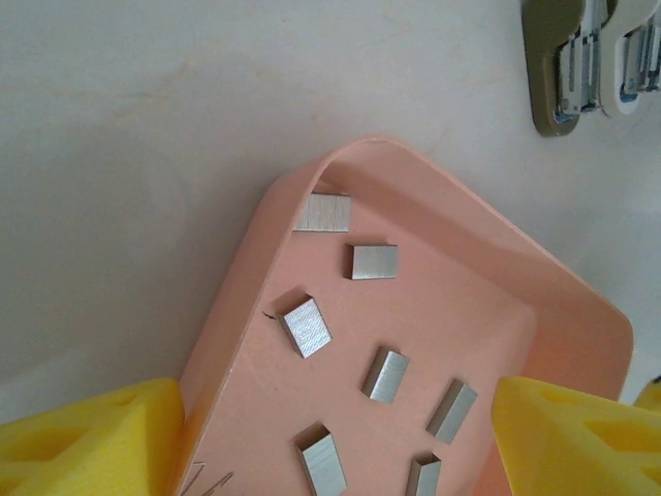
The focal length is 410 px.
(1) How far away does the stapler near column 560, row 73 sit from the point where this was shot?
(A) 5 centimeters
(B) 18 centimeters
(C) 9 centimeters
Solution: B
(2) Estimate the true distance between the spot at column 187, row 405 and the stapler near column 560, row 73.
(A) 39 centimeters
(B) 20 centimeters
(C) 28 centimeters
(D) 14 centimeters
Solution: B
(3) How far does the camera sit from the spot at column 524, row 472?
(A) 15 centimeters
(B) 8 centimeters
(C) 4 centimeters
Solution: B
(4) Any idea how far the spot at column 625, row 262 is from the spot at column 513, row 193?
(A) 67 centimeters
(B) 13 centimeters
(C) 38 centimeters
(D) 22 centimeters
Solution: B
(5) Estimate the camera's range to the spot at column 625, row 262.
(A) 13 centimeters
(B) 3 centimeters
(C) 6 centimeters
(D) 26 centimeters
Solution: D
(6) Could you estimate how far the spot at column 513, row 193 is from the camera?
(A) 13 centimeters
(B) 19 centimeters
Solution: B
